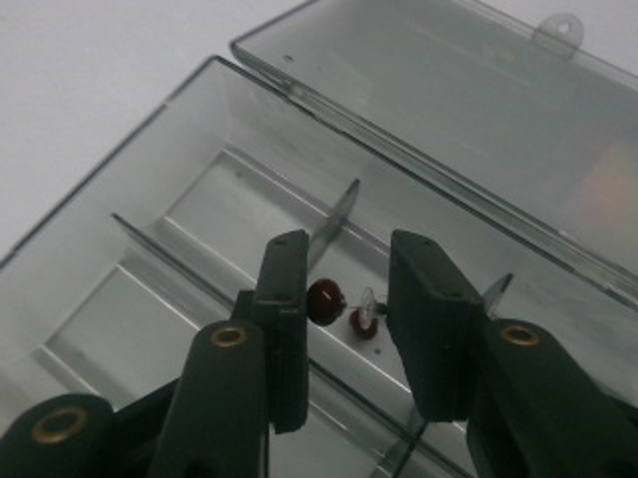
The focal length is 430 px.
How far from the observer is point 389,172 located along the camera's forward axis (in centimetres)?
13.9

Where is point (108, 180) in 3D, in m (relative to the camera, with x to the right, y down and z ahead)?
(-0.086, -0.024, 0.173)

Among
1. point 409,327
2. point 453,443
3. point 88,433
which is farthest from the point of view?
point 453,443

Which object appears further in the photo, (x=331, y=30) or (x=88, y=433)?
(x=331, y=30)

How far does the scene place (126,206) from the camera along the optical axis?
0.554 ft

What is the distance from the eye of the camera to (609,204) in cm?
17.5

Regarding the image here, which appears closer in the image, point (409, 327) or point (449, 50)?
point (409, 327)

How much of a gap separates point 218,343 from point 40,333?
0.388ft

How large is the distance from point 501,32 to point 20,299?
0.232 metres

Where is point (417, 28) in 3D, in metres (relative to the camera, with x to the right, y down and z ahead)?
(0.047, -0.100, 0.206)

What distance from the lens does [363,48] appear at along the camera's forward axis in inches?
7.95

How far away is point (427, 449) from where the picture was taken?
0.142 meters

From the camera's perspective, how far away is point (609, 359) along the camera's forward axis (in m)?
0.151

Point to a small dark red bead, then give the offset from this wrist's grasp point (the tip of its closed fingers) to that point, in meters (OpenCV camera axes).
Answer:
(323, 299), offset (-0.004, 0.006, -0.026)

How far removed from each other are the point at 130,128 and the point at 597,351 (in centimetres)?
19.9

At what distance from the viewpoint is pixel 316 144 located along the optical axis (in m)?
0.155

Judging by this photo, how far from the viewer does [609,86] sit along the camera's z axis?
196 mm

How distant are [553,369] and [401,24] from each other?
0.616 ft
